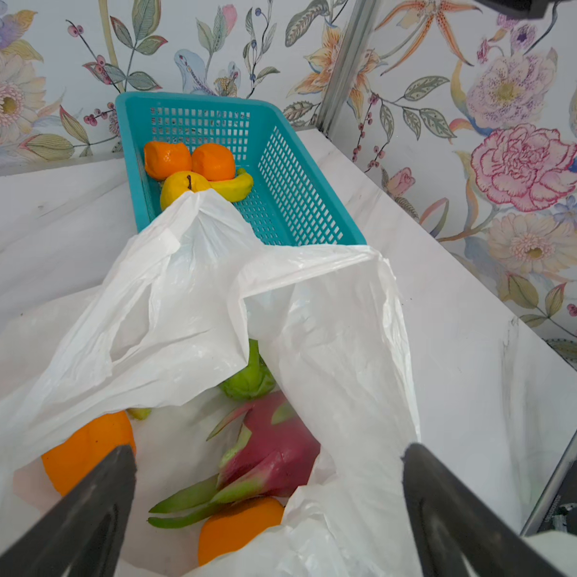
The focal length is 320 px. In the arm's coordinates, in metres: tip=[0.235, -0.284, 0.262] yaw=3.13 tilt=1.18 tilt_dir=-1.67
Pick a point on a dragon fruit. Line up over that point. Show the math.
Dragon fruit: pixel (266, 465)
Spot straight below the gripper: (208, 533)
Gap right in the image ≈ 0.041 m
Gap up in the image ≈ 0.040 m
Image right, in the arm's axes = (cos(yaw), sin(yaw)) = (cos(3.13), sin(3.13)) = (-1.000, 0.012)
Image up, in the arm's axes = (-sin(yaw), cos(yaw)) = (-0.012, -1.000)
Move = gap right × image right + gap up × image up = 0.041 × (-1.000, 0.012) + 0.040 × (-0.012, -1.000) = (-0.041, -0.040) m
Target = tip + move = (0.235, -0.284) + (-0.041, -0.040) = (0.194, -0.324) m
Length of the move = √((-0.041)² + (-0.040)²) = 0.057 m
Lined up already (within 0.02 m)? 0.057 ≥ 0.02, so no
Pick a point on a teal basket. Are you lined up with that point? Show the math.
Teal basket: pixel (295, 213)
Spot straight below the gripper: (208, 533)
Gap right in the image ≈ 0.094 m
Gap up in the image ≈ 0.385 m
Image right, in the arm's axes = (cos(yaw), sin(yaw)) = (cos(3.13), sin(3.13)) = (-1.000, 0.012)
Image up, in the arm's axes = (-sin(yaw), cos(yaw)) = (-0.012, -1.000)
Move = gap right × image right + gap up × image up = 0.094 × (-1.000, 0.012) + 0.385 × (-0.012, -1.000) = (-0.099, -0.384) m
Target = tip + move = (0.235, -0.284) + (-0.099, -0.384) = (0.136, -0.668) m
Length of the move = √((-0.099)² + (-0.384)²) = 0.397 m
Lined up (within 0.02 m)? 0.397 ≥ 0.02, so no
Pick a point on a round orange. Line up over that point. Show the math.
Round orange: pixel (74, 457)
Spot straight below the gripper: (208, 533)
Gap right in the image ≈ -0.109 m
Gap up in the image ≈ 0.043 m
Image right, in the arm's axes = (cos(yaw), sin(yaw)) = (cos(3.13), sin(3.13)) = (-1.000, 0.012)
Image up, in the arm's axes = (-sin(yaw), cos(yaw)) = (-0.012, -1.000)
Move = gap right × image right + gap up × image up = -0.109 × (-1.000, 0.012) + 0.043 × (-0.012, -1.000) = (0.108, -0.044) m
Target = tip + move = (0.235, -0.284) + (0.108, -0.044) = (0.343, -0.328) m
Length of the move = √(0.108² + (-0.044)²) = 0.117 m
Lined up already (within 0.02 m)? 0.117 ≥ 0.02, so no
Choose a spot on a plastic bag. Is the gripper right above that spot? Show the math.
Plastic bag: pixel (199, 289)
Spot straight below the gripper: (208, 533)
Gap right in the image ≈ -0.031 m
Gap up in the image ≈ 0.131 m
Image right, in the arm's axes = (cos(yaw), sin(yaw)) = (cos(3.13), sin(3.13)) = (-1.000, 0.012)
Image up, in the arm's axes = (-sin(yaw), cos(yaw)) = (-0.012, -1.000)
Move = gap right × image right + gap up × image up = -0.031 × (-1.000, 0.012) + 0.131 × (-0.012, -1.000) = (0.029, -0.131) m
Target = tip + move = (0.235, -0.284) + (0.029, -0.131) = (0.264, -0.415) m
Length of the move = √(0.029² + (-0.131)²) = 0.134 m
Lined up (within 0.02 m)? 0.134 ≥ 0.02, so no
